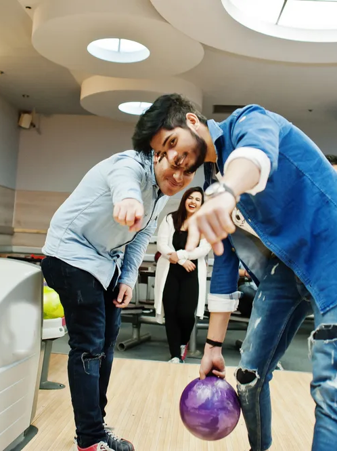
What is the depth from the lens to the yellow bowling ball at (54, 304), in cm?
234.0
